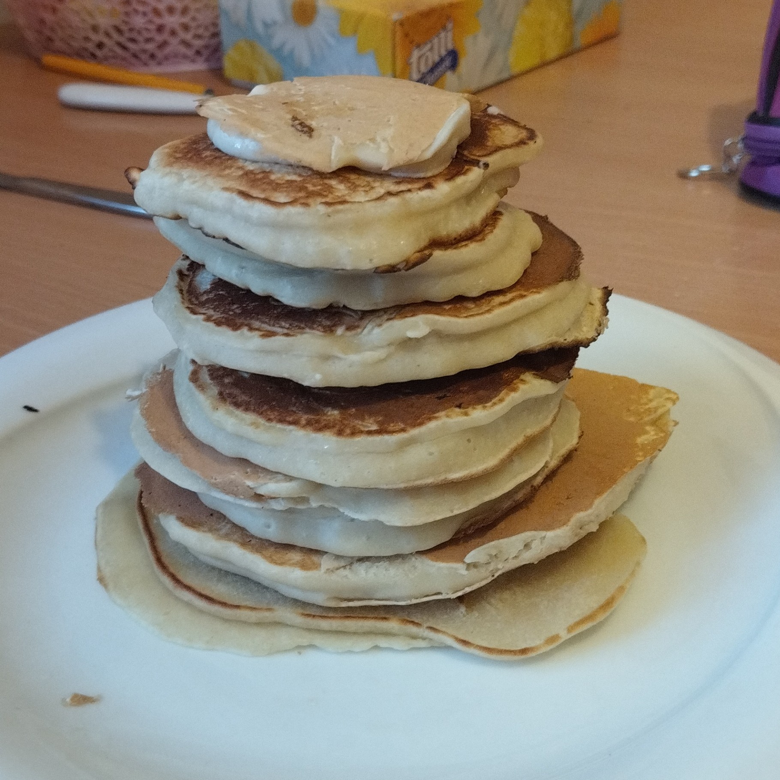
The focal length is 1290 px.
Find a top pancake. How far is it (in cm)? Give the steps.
Pixel: (334, 197)
Opposite edges: (143, 207), (515, 181)
Size in the image = sqrt((515 - 143)^2 + (207 - 181)^2) = 373 px
True size ≈ 7.9 cm
Depth = focal length * true size / size in the image = 1290 * 7.9 / 373 = 27.3 cm
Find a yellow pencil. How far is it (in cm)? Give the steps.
Pixel: (115, 74)
Opposite edges: (40, 60), (206, 91)
Size in the image = sqrt((206 - 40)^2 + (91 - 60)^2) = 169 px
True size ≈ 8.8 cm
Depth = focal length * true size / size in the image = 1290 * 8.8 / 169 = 67.2 cm
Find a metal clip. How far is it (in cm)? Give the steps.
Pixel: (724, 166)
Opposite edges: (680, 178), (744, 148)
Size in the image = sqrt((744 - 680)^2 + (178 - 148)^2) = 71 px
True size ≈ 3.0 cm
Depth = focal length * true size / size in the image = 1290 * 3.0 / 71 = 54.5 cm
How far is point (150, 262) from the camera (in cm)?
47.5
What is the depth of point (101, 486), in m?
0.339
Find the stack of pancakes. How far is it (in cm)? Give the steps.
Pixel: (378, 407)
Opposite edges: (136, 169), (589, 622)
Size in the image = sqrt((589 - 136)^2 + (622 - 169)^2) = 641 px
True size ≈ 14.4 cm
Depth = focal length * true size / size in the image = 1290 * 14.4 / 641 = 29.0 cm
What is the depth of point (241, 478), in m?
0.287
